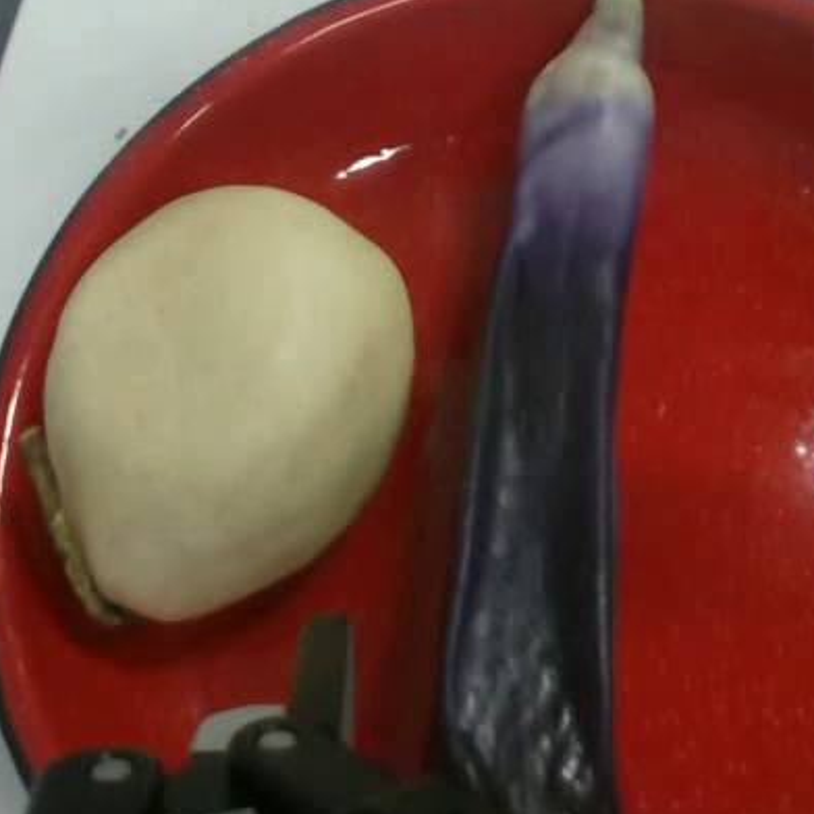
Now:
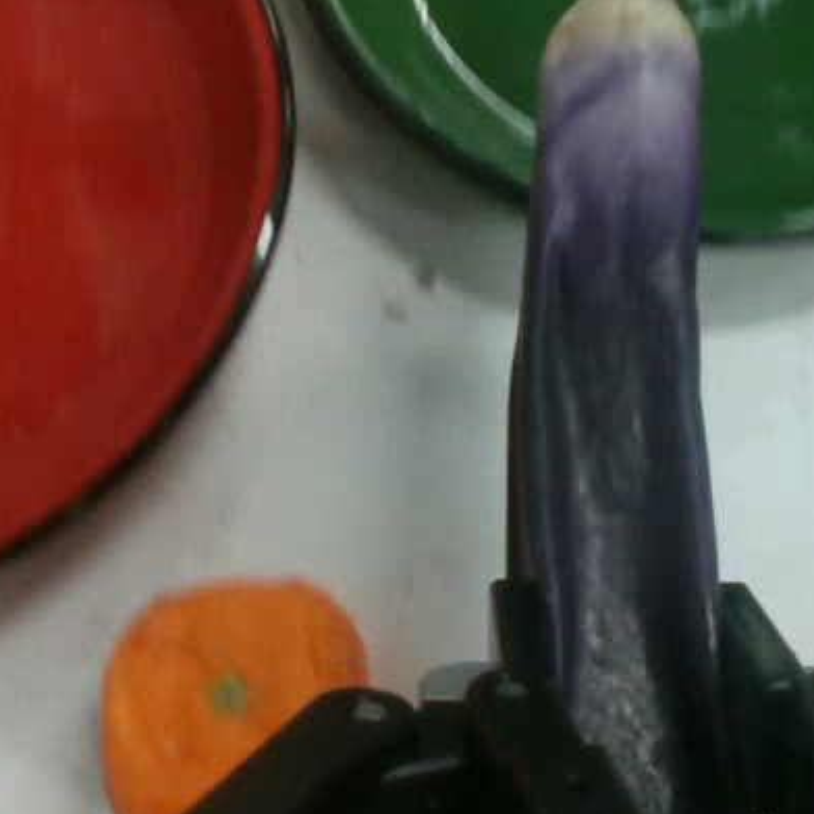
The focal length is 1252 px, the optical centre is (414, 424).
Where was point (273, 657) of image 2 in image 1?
out of view
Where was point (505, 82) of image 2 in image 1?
out of view
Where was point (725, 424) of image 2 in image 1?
out of view
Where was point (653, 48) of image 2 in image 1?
moved
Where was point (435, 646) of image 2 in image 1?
out of view
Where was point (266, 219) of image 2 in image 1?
out of view
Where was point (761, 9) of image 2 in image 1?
out of view
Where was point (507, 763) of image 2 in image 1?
on the gripper
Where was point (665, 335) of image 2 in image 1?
moved
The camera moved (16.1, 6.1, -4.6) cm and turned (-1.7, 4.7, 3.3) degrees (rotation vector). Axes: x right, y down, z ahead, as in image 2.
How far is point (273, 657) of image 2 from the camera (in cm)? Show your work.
In image 1: out of view, so can't triangulate
Depth ≈ 25.0 cm
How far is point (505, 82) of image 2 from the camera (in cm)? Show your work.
In image 1: out of view, so can't triangulate
Depth ≈ 33.7 cm
